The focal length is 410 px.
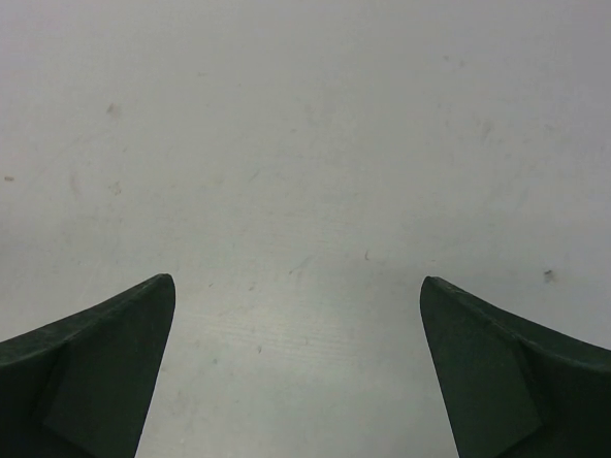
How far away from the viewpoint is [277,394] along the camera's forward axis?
310 millimetres

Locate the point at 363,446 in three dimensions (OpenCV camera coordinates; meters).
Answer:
(0.042, 0.157, 0.290)

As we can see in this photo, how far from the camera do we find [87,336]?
0.09 m

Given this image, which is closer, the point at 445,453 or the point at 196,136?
the point at 445,453

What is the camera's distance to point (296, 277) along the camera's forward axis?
13.48 inches

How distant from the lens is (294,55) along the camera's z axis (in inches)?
16.98

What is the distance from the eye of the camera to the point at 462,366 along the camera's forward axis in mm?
110

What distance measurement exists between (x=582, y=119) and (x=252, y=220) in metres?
0.31

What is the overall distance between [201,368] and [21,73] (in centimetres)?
41.7

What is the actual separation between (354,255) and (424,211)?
0.07 meters

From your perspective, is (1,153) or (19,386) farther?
(1,153)

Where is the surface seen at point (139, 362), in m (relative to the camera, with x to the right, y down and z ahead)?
(-0.048, 0.039, 0.117)

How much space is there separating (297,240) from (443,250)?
0.12 meters

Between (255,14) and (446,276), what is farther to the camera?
(255,14)

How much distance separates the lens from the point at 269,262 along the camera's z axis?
0.35 meters

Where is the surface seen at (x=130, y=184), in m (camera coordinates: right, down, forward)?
(-0.172, -0.044, 0.399)

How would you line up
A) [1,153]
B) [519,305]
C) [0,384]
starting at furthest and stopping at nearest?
[1,153] > [519,305] > [0,384]

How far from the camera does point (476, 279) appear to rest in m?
0.32

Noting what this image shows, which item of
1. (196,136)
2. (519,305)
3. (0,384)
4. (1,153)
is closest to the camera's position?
(0,384)

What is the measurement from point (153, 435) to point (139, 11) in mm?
465

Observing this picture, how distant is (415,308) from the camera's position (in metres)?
0.32

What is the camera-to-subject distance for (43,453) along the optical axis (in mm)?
74

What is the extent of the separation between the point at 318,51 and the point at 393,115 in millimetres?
114
